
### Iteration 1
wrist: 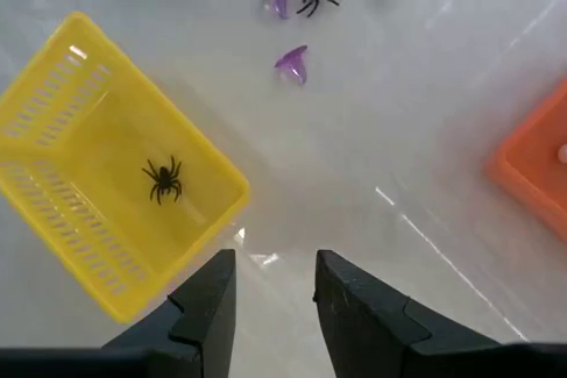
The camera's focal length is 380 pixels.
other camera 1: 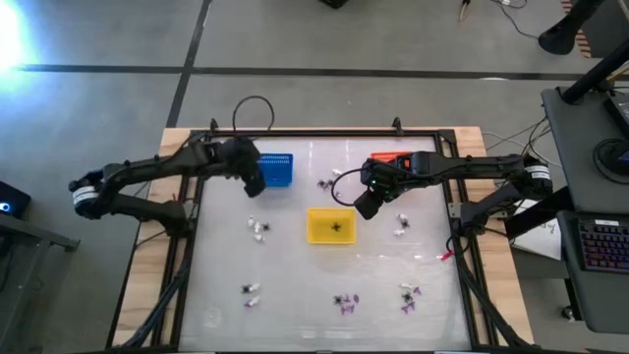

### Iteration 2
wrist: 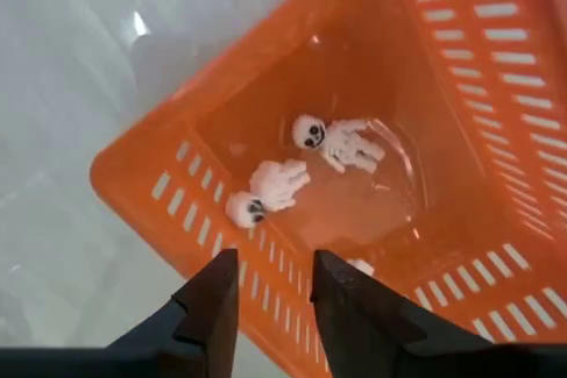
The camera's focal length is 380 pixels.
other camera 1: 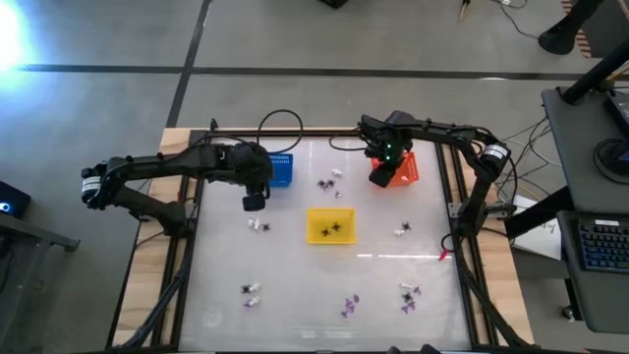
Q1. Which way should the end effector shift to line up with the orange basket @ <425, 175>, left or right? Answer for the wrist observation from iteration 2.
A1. For the orange basket @ <425, 175>, it's right.

